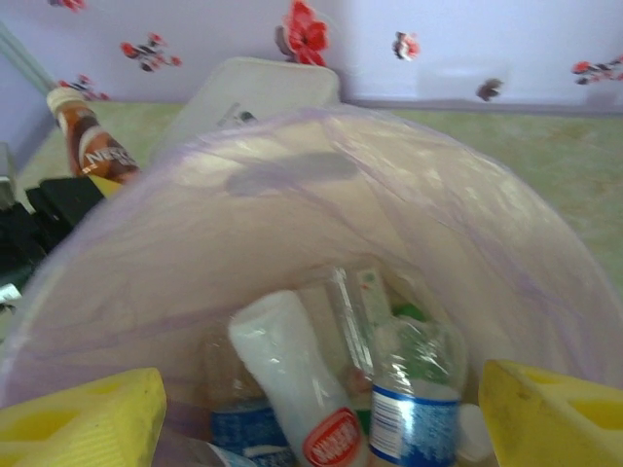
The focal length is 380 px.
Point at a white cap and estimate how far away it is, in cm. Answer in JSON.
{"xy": [59, 96], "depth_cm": 37.2}
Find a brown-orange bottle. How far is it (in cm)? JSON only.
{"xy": [95, 155], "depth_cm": 35.2}
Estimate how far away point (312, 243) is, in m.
0.32
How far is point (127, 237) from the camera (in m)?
0.21
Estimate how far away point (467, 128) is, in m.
0.58
